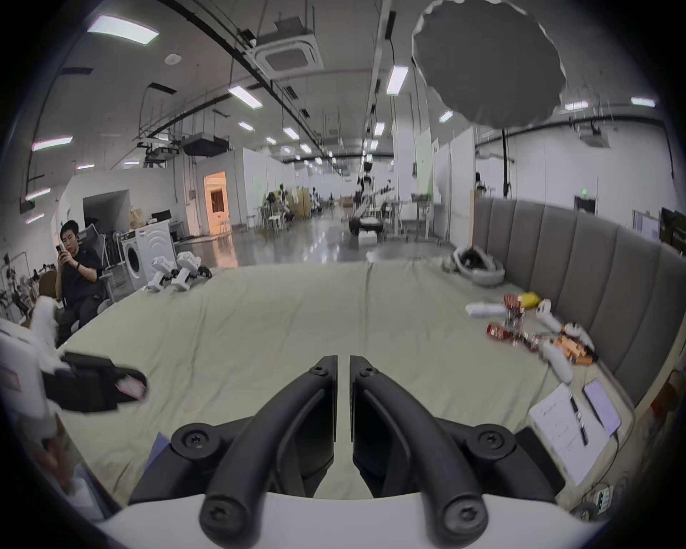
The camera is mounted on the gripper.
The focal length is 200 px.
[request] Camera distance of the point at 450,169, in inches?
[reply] approximately 112.5 in
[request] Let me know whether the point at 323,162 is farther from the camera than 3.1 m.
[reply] yes
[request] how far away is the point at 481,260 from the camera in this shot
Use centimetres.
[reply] approximately 77.9 cm
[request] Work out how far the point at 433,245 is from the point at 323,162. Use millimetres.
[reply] approximately 5395 mm
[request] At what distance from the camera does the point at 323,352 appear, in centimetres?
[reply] approximately 44.4 cm
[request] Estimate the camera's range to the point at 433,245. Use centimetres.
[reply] approximately 345.6 cm
